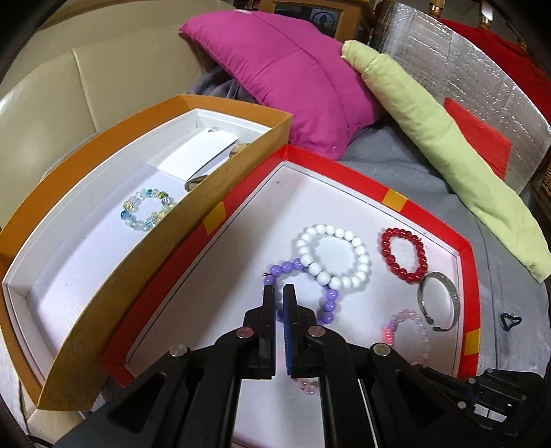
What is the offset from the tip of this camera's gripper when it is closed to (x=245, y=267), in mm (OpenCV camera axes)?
(-23, -11, 30)

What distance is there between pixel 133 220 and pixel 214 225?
85 millimetres

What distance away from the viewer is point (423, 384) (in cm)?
4.3

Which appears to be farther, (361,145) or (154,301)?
(361,145)

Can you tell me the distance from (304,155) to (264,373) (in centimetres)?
21.3

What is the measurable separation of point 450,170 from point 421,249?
0.259 metres

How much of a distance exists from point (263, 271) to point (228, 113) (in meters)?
0.224

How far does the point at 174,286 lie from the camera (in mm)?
143

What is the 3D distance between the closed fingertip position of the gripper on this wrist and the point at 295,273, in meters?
0.036

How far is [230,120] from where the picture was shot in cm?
24.5

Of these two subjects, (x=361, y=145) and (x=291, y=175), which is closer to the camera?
(x=291, y=175)

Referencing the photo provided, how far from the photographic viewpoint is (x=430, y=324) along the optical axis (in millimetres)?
139

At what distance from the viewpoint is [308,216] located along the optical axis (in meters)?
0.199

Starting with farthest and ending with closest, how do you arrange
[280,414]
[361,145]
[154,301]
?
[361,145]
[154,301]
[280,414]

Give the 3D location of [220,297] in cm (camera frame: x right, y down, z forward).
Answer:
(-3.9, 4.4, 14.4)

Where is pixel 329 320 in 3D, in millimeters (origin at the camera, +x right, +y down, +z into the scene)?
(38, 59, 136)

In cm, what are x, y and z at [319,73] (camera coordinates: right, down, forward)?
(6.9, -25.1, 25.0)

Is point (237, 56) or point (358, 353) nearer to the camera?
point (358, 353)

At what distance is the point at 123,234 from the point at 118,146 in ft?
0.450

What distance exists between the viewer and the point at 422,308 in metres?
0.148

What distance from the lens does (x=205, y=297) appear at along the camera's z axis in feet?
0.469

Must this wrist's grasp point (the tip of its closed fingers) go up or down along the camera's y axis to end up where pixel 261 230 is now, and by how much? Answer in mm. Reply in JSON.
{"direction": "up", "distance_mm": 40}

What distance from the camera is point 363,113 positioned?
0.316m

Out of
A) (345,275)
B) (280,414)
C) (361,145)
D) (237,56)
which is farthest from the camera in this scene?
(361,145)

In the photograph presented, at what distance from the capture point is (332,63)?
0.263m

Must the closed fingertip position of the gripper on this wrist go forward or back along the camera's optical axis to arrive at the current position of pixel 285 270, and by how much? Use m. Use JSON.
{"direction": "forward", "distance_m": 0.026}

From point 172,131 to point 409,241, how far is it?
1.046 feet
